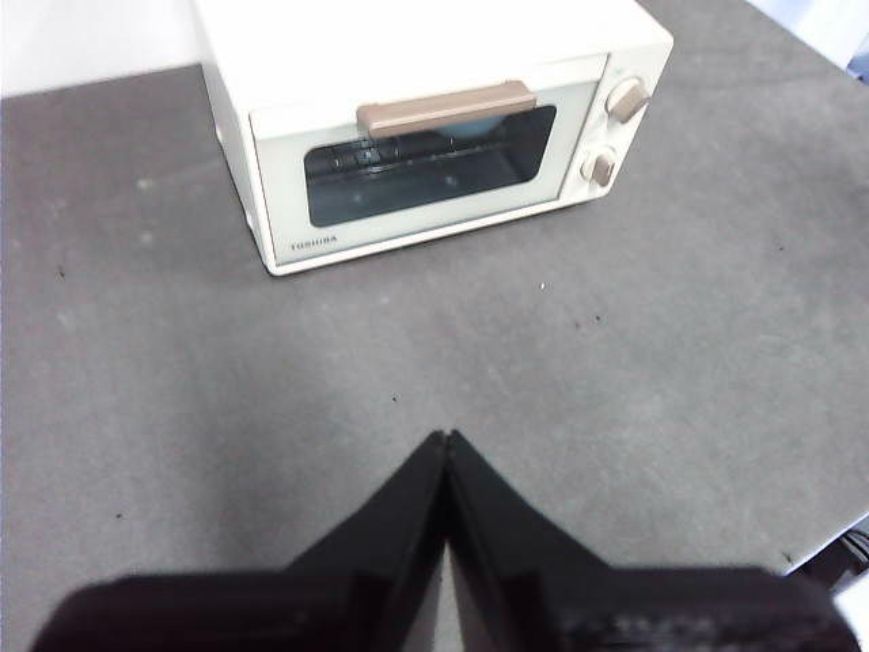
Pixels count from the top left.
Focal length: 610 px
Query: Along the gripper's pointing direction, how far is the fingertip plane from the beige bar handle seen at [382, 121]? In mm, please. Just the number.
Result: 344
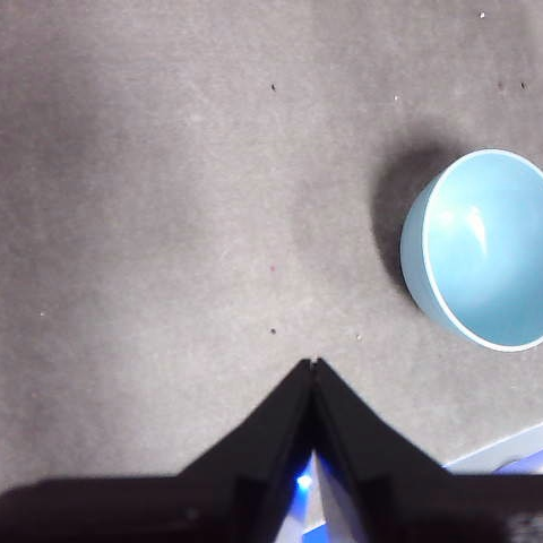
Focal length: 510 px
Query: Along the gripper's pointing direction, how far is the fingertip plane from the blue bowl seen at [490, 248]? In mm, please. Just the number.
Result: 244
